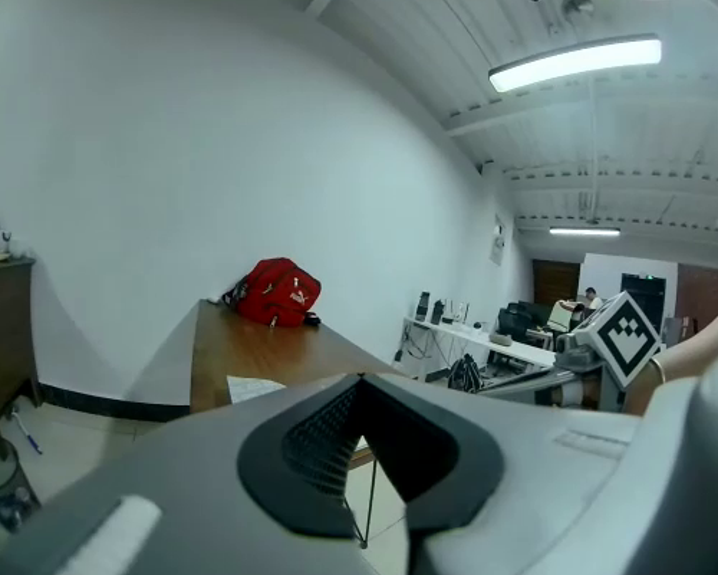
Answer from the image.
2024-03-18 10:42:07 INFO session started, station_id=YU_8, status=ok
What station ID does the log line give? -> The station ID is YU_8.
The point seen at x=250, y=388 is how far from the camera? Reply in plain English. -> From where the picture was taken, the point seen at x=250, y=388 is about 0.37 m away.
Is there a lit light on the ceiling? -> Yes, there is.
how far apart the point seen at x=250, y=388 and the spot at pixel x=412, y=229
Reply in plain English. -> The distance from the point seen at x=250, y=388 to the spot at pixel x=412, y=229 is 1.67 m.
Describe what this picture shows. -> A wide-angle view past a dark gripper shows a room with pale walls, a bag resting on a brown wooden surface, a white table with items on it, and a person in the background.
Tell me how far into the scene the spot at pixel x=494, y=112 sits, measured from the camera. Reply in plain English. -> The photo places the spot at pixel x=494, y=112 at a depth of 1.49 m.
